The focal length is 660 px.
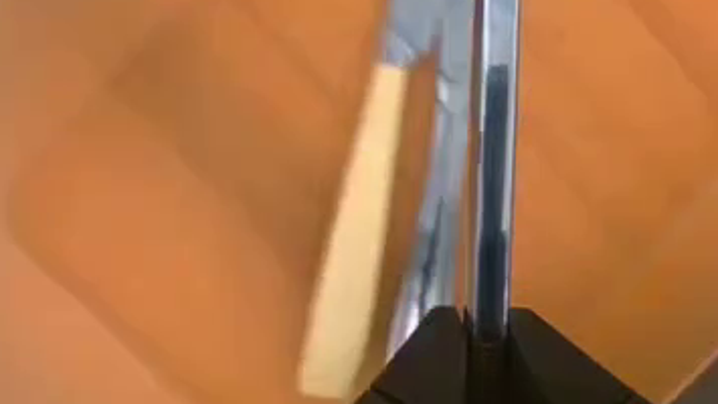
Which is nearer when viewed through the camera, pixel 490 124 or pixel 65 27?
pixel 490 124

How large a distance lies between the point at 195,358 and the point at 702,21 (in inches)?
8.46

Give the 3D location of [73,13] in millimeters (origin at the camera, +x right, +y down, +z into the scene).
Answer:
(-94, -63, 231)

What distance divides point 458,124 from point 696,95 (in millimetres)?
87

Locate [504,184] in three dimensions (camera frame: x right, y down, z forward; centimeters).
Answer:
(2.2, -0.3, 9.6)

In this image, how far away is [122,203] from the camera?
23.3 centimetres

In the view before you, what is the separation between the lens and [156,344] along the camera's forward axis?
0.234 metres

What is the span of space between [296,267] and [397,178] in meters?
0.047

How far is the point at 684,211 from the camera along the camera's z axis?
222 mm

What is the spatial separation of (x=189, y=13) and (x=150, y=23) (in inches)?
0.53

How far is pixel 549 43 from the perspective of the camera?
0.224m

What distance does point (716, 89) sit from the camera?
22.1 centimetres

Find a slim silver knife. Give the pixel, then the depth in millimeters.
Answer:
(494, 81), 94 millimeters

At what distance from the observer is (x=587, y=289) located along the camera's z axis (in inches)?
8.89

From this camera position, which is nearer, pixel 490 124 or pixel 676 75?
pixel 490 124

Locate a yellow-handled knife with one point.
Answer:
(359, 221)

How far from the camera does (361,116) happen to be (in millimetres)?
226

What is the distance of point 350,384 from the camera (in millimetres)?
225
